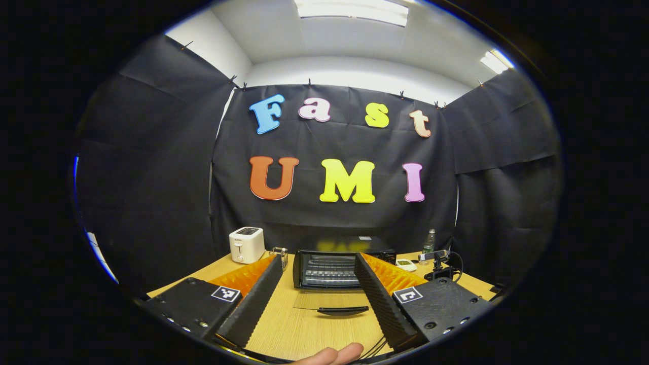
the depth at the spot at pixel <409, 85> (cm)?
104.5
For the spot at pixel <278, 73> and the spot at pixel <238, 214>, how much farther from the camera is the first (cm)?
23.6
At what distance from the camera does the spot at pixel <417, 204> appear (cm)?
86.8
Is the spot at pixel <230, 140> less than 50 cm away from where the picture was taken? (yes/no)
no
